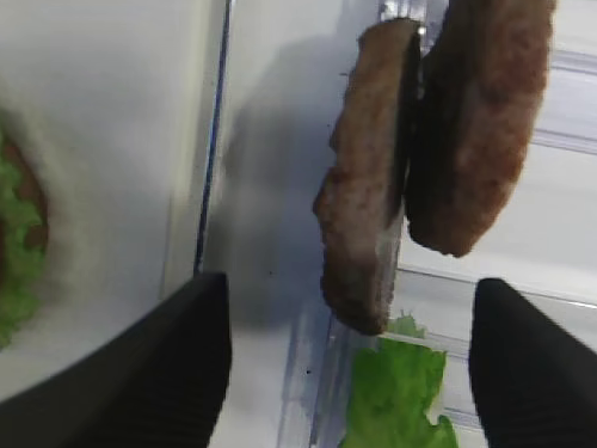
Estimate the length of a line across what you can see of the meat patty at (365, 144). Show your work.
Physical size ≈ 7.6 cm
Edges: (345, 323), (379, 24)
Size in the image = √((379 − 345)² + (323 − 24)²) = 301 px
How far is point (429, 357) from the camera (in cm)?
17.4
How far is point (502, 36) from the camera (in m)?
0.124
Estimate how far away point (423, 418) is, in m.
0.168
